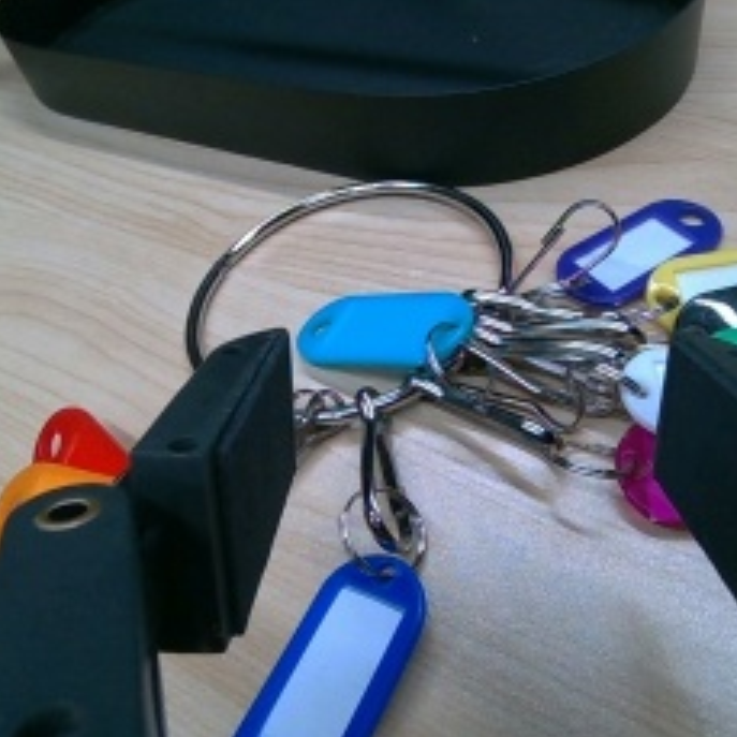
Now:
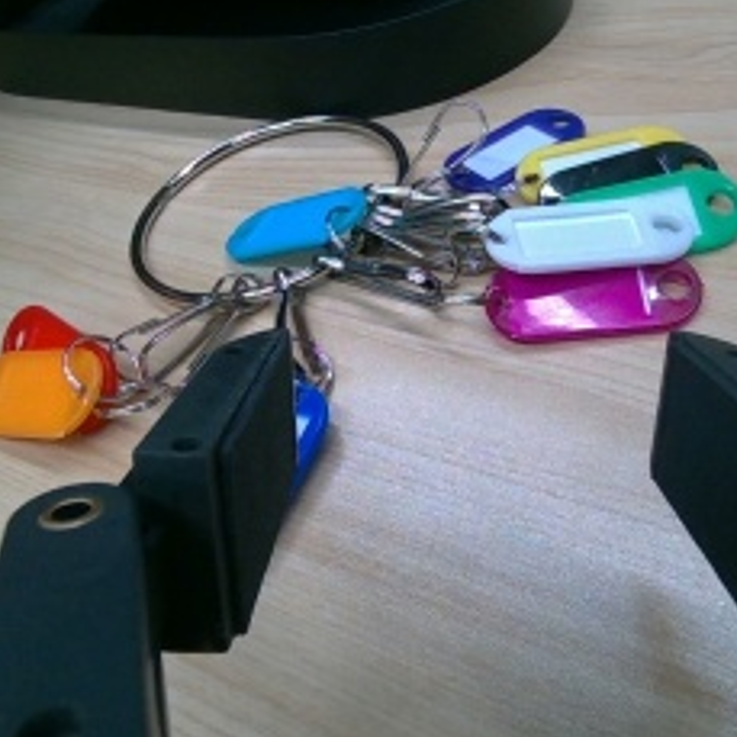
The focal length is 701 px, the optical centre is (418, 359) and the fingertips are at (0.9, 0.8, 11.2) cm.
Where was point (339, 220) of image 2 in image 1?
[441, 340]
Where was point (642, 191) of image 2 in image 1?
out of view
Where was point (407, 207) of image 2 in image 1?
[516, 320]
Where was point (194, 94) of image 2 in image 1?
[263, 139]
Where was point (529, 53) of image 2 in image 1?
[647, 123]
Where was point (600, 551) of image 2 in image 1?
out of view
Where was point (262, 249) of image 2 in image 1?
[342, 354]
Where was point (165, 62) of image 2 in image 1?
[235, 104]
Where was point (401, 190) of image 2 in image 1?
[510, 300]
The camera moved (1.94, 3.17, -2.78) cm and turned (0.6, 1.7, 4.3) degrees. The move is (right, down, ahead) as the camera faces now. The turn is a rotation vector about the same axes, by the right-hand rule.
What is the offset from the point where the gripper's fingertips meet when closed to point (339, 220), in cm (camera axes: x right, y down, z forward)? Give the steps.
Match in image 1: (441, 340)
Lens distortion: small
Without the rotation = (441, 340) rotated by (-0.6, -1.7, -4.3) degrees = (419, 346)
Shift in y = 346 - 220 = 126 px
Pixels from centre = 346 - 359 = -13 px
Depth = (focal length × move down - pixels from centre × move ahead) / shift = (701 × 3.17 - (-13) × (-2.78)) / 126 = (2222.17 - 36.14) / 126 = 2186.03 / 126 = 17.3 cm
Right of the camera = (x - centre x) × depth / focal length = (339 - 418) × 17.3 / 701 = -1.9 cm
Down from the camera = (y - centre y) × depth / focal length = (220 - 359) × 17.3 / 701 = -3.4 cm
Offset = (right, down, depth) - fingertips = (-1.9, -3.4, 17.3) - (0.9, 0.8, 11.2) = (-2.8, -4.2, 6.1) cm
Between the fingers? no
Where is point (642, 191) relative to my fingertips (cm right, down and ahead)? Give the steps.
Match in image 1: out of view, so can't triangulate
Depth by eye ≈ 16.7 cm
Right of the camera = (x - centre x) × depth / focal length = (642 - 418) × 16.7 / 701 = 5.3 cm
Down from the camera = (y - centre y) × depth / focal length = (191 - 359) × 16.7 / 701 = -4.0 cm
Offset = (right, down, depth) - fingertips = (5.3, -4.0, 16.7) - (0.9, 0.8, 11.2) = (4.4, -4.8, 5.5) cm
Between the fingers? no
